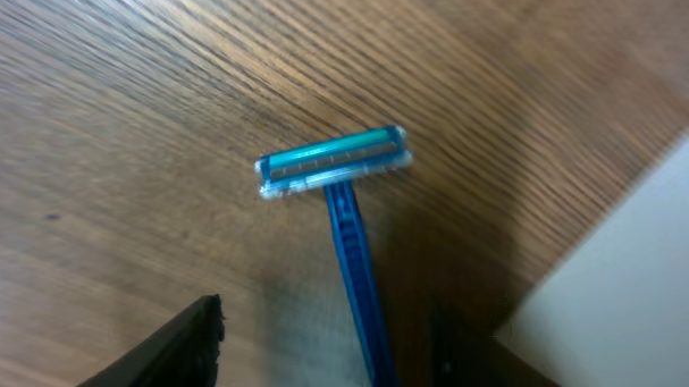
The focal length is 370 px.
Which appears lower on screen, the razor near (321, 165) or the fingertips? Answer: The fingertips
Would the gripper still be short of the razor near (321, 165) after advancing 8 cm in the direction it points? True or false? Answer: False
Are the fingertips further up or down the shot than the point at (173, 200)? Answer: Down
